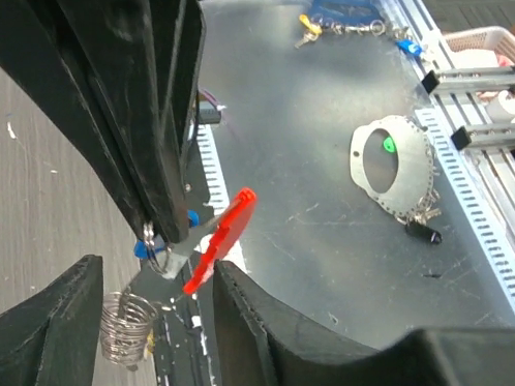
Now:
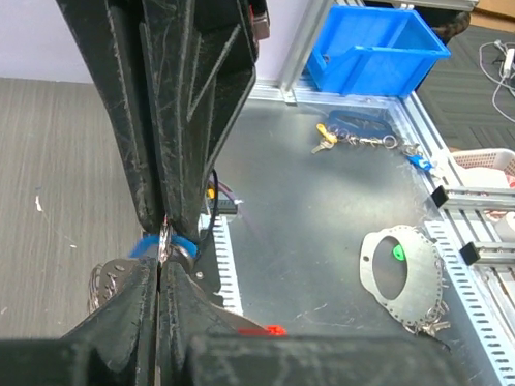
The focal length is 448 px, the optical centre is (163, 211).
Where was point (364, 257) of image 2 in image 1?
[354, 152]
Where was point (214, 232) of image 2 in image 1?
[199, 141]
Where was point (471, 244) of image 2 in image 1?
[462, 129]
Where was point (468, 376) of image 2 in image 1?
[458, 259]
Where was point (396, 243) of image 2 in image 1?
[386, 135]
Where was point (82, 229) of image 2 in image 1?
[60, 152]
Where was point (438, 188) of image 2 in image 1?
[429, 73]
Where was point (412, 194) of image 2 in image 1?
[401, 82]
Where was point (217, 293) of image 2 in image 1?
[207, 204]
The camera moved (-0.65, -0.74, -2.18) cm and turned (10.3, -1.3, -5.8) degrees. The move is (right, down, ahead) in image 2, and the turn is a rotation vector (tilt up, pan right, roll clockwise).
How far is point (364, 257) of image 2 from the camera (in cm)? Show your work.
In image 1: (354, 152)
Lens distortion: small
Corrected for the turn = (354, 152) rotated by (-10.3, 1.3, 5.8) degrees = (366, 253)
Disparity in y = 253 - 257 = -4 px, too small to triangulate
Depth by eye ≈ 66.9 cm
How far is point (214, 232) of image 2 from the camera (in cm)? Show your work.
In image 1: (199, 141)
Lens distortion: small
Corrected for the turn = (199, 141) rotated by (-10.3, 1.3, 5.8) degrees = (212, 226)
Disparity in y = 226 - 232 = -6 px, too small to triangulate
Depth by eye ≈ 66.5 cm
